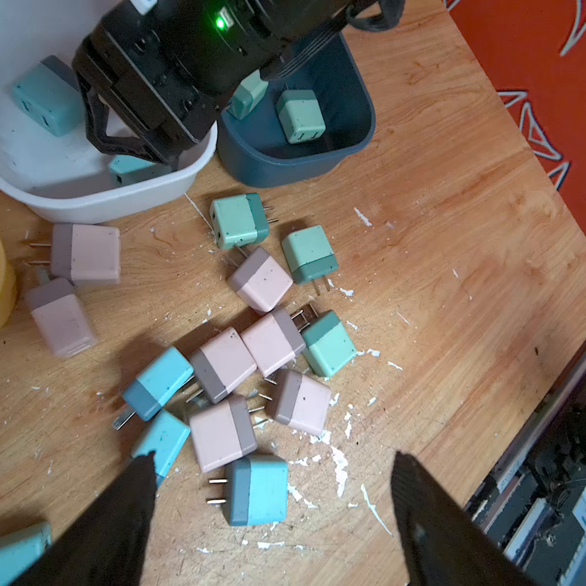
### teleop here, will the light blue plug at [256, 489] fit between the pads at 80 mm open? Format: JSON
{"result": true}

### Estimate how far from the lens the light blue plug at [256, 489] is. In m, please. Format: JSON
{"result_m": 0.245}

